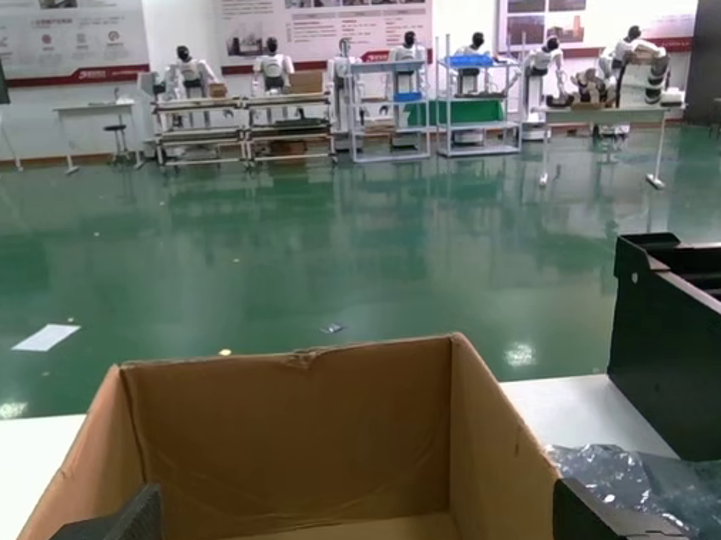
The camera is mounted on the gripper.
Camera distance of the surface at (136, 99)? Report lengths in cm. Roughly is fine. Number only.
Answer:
632
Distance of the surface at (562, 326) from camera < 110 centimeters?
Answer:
No
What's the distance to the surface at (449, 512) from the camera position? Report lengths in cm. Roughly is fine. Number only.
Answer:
45
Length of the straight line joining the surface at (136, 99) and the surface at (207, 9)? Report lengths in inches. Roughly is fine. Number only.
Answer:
51
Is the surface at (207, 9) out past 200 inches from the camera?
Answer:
Yes
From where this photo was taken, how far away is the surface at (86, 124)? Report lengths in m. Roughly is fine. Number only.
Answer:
6.28
